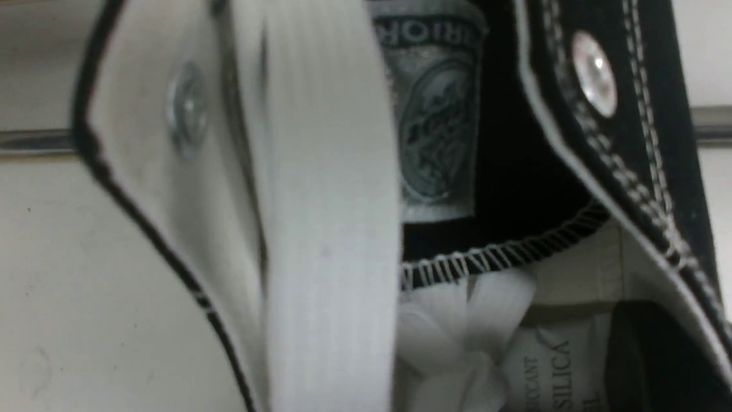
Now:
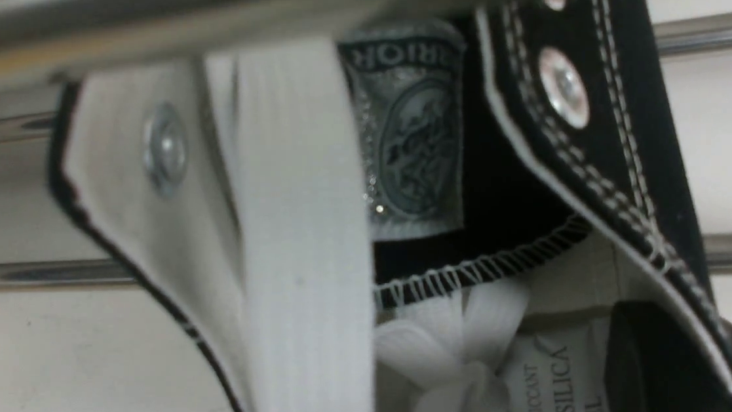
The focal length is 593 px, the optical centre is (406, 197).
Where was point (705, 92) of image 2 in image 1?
out of view
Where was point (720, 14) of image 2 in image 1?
out of view
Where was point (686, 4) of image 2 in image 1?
out of view
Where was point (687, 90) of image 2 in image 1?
out of view
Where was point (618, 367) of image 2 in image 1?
on the gripper
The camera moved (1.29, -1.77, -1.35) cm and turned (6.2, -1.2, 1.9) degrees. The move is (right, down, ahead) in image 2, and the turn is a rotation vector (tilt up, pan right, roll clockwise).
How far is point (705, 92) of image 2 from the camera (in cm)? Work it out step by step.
Same point in image 1: out of view, so can't triangulate
Estimated depth ~ 23.2 cm
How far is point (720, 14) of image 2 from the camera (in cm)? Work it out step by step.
Same point in image 1: out of view, so can't triangulate
Estimated depth ~ 23.4 cm
